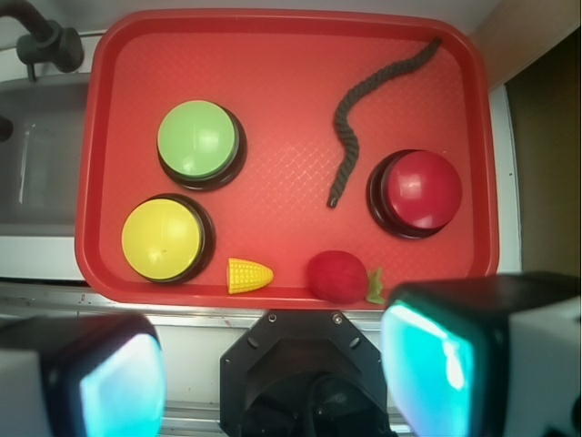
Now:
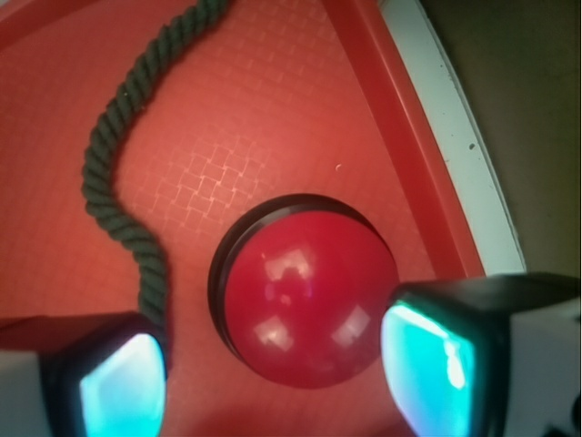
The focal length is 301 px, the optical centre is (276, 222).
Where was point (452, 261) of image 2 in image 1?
[484, 215]
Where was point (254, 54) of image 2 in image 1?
[424, 89]
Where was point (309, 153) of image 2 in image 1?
[433, 141]
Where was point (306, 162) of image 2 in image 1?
[431, 144]
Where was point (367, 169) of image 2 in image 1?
[457, 159]
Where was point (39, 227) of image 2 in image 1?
[304, 119]
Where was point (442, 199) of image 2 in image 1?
[488, 183]
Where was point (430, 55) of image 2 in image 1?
[503, 123]
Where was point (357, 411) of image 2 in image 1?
[411, 273]
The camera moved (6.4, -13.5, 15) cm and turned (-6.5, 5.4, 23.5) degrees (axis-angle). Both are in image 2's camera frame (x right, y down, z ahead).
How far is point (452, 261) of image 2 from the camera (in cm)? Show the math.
Same point in image 1: (484, 215)
Lens distortion: too large to triangulate
Estimated depth ~ 14.8 cm
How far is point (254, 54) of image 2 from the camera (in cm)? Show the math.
Same point in image 1: (424, 89)
Lens distortion: too large to triangulate
Estimated depth ~ 14.6 cm
